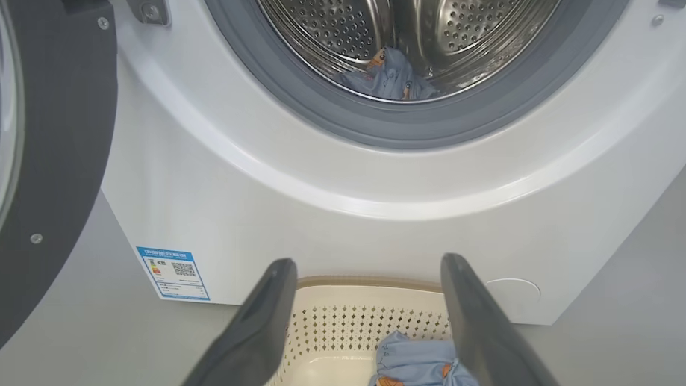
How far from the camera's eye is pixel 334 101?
0.325 metres

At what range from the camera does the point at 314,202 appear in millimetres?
371

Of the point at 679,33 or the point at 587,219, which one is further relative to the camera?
the point at 587,219

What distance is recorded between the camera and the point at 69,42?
0.220m

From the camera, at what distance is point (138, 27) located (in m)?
0.283

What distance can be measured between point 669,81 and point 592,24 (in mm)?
84

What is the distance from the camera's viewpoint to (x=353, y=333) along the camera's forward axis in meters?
0.461

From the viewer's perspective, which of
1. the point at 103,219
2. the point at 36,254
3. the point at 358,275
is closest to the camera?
the point at 36,254

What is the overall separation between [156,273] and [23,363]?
19.4cm

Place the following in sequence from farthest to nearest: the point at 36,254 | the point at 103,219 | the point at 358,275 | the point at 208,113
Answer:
the point at 103,219 → the point at 358,275 → the point at 208,113 → the point at 36,254

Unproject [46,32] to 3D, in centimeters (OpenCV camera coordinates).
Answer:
(-16.0, -8.7, 20.6)

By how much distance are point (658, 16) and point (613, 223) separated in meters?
0.207

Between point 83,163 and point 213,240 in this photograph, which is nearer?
point 83,163

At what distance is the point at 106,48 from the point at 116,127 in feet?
0.342

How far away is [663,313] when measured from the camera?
514 mm

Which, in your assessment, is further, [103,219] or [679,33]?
[103,219]

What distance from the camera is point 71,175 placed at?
0.247 meters

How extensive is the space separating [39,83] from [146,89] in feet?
0.318

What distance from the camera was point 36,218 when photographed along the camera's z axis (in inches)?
9.22

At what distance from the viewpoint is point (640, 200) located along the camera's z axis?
33.4 cm

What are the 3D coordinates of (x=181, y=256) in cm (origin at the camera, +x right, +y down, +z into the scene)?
(-18.9, 7.6, 44.3)

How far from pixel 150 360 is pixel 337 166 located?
1.143 ft

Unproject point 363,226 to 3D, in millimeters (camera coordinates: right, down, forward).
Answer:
(22, 37, 384)
